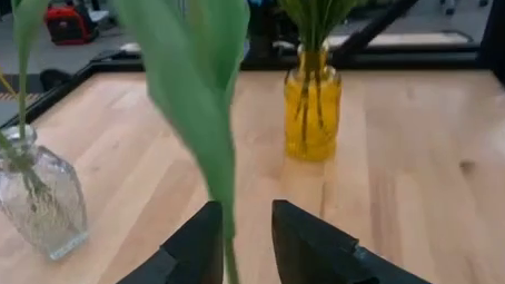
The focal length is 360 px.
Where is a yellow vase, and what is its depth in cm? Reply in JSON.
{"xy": [313, 97], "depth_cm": 38.8}
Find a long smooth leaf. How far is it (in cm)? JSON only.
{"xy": [187, 98], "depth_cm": 10.9}
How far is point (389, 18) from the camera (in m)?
0.562
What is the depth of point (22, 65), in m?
0.275
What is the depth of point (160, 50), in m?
0.107
